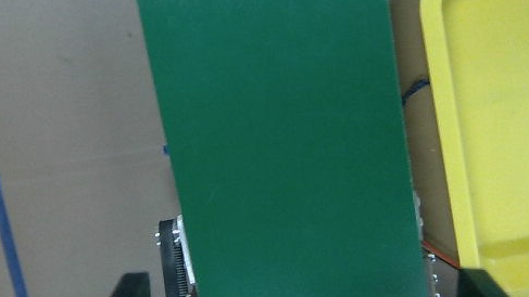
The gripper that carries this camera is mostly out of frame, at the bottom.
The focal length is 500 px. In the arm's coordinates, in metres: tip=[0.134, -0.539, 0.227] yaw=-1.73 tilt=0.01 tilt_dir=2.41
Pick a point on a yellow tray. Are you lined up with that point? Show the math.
Yellow tray: pixel (516, 11)
Where the gripper would land: (286, 167)
Error right in the image ~ 0.171 m
Error up in the image ~ 0.099 m
Image right, in the arm's axes = (cos(yaw), sin(yaw)) = (cos(-1.73), sin(-1.73)) = (-0.159, -0.987)
Image up, in the arm's axes = (-sin(yaw), cos(yaw)) = (0.987, -0.159)
Move = error right * image right + error up * image up = 0.171 * (-0.159, -0.987) + 0.099 * (0.987, -0.159) = (0.071, -0.185) m
Target = tip + move = (0.134, -0.539) + (0.071, -0.185) = (0.205, -0.724) m
Distance to move = sqrt(0.071**2 + (-0.185)**2) = 0.198 m
Lined up (within 0.02 m)? 0.198 >= 0.02, so no
